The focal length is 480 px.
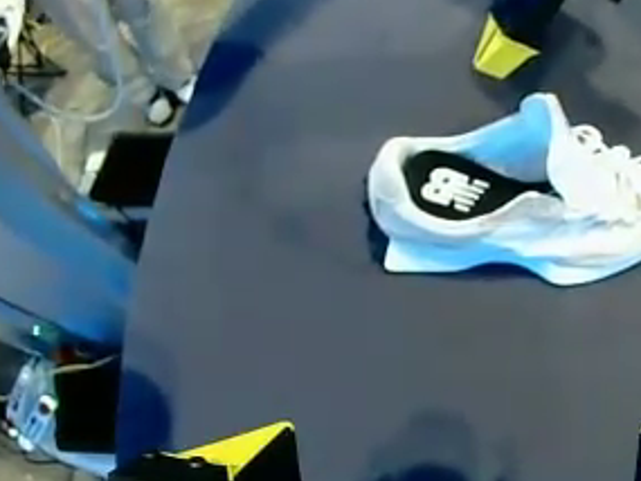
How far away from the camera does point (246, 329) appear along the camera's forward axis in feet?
1.438

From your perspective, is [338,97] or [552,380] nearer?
[552,380]

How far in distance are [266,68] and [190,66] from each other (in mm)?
1245

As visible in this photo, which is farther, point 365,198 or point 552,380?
point 365,198

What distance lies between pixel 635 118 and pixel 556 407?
0.334m

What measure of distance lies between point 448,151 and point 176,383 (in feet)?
1.081

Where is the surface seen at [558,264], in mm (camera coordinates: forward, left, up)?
(362, -199, -19)

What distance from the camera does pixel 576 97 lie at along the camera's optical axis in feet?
1.490

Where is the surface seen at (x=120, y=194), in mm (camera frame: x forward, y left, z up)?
(1106, 508, 114)

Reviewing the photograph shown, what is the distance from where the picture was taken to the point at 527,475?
1.071 feet

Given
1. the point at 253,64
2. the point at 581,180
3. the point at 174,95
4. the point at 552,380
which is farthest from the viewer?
the point at 174,95

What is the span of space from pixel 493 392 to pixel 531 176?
190mm

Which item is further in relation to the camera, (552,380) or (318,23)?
(318,23)

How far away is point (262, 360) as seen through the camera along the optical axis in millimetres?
423

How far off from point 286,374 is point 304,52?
0.381 metres

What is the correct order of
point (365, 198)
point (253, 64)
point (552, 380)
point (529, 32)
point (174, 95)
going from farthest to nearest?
point (174, 95), point (253, 64), point (365, 198), point (552, 380), point (529, 32)

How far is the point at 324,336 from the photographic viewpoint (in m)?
0.418

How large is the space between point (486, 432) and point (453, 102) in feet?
1.115

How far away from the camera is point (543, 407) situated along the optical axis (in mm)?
344

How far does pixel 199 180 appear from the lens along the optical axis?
522 millimetres

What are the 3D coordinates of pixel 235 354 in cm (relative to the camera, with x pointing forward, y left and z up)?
(43.2, 8.4, -10.3)

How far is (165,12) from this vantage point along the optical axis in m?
1.386

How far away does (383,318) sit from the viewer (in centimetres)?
41.1
